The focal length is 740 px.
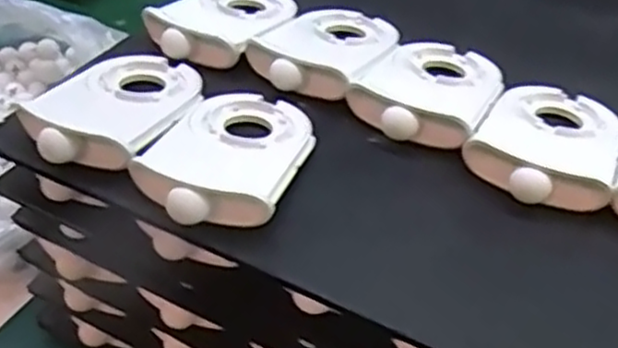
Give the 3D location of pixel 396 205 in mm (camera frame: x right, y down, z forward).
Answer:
(35, 13, 301)

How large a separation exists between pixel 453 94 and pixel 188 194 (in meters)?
0.14

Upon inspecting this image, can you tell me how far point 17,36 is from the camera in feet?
1.81

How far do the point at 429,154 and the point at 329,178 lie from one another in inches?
1.94

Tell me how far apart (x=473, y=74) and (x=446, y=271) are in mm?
125

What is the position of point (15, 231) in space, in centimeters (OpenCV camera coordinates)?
(-15.8, 3.1, 39.3)

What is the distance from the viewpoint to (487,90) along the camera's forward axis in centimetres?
35.5

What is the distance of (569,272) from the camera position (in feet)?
0.93

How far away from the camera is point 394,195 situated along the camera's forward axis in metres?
0.30

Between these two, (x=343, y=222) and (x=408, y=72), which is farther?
(x=408, y=72)

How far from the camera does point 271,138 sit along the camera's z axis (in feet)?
1.03

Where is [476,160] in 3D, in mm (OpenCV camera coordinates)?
(70, -6, 312)

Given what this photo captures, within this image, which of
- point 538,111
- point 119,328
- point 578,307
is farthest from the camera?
point 119,328

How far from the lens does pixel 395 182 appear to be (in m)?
0.31

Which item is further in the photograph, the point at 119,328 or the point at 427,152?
the point at 119,328

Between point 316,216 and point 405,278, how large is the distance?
42mm

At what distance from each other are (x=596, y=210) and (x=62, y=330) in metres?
0.27

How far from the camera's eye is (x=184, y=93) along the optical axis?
1.106 ft

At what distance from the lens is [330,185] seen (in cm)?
30.3

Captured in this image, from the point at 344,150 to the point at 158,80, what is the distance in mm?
96

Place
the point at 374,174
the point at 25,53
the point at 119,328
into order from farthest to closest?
the point at 25,53 > the point at 119,328 > the point at 374,174

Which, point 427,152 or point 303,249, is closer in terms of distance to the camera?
point 303,249

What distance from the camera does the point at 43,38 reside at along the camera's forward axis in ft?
1.81
